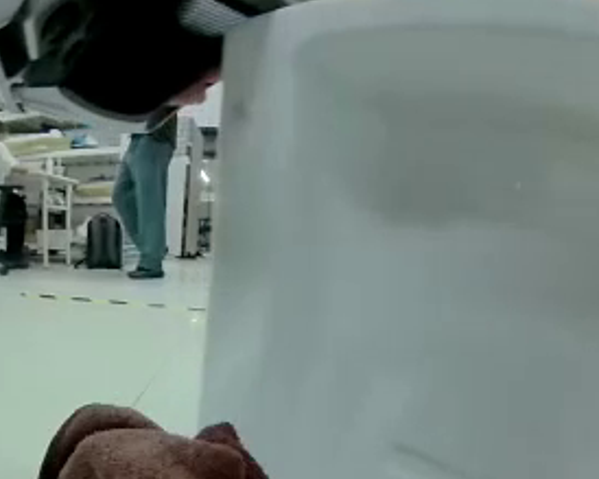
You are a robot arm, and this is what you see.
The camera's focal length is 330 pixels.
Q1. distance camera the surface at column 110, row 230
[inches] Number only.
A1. 98.6

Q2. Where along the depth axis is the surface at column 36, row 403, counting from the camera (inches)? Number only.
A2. 15.7

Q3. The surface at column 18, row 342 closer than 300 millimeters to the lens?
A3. no

